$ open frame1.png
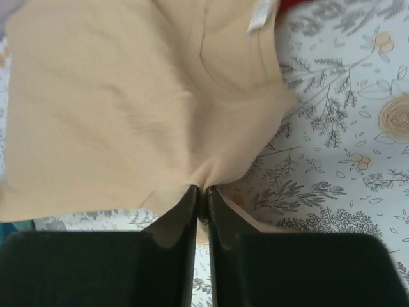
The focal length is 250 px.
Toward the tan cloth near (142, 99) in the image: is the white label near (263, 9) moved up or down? down
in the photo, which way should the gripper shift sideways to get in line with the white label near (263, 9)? right
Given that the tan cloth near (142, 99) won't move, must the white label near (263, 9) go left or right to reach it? left
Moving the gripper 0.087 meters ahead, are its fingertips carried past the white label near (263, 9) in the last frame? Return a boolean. false
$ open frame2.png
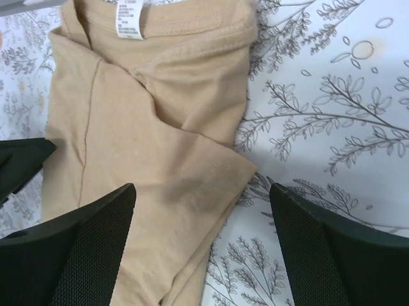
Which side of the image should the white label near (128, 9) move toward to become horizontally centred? right
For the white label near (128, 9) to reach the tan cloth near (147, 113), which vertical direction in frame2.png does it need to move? down
